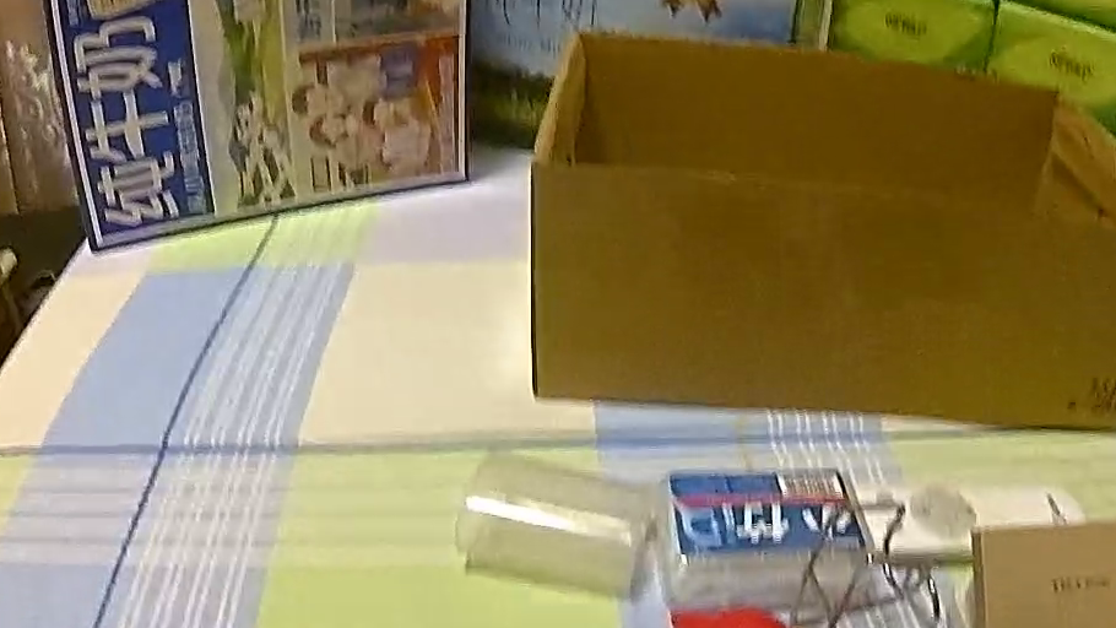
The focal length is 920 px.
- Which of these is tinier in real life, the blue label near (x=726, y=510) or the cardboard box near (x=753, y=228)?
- the blue label
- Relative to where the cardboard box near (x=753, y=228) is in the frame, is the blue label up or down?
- down
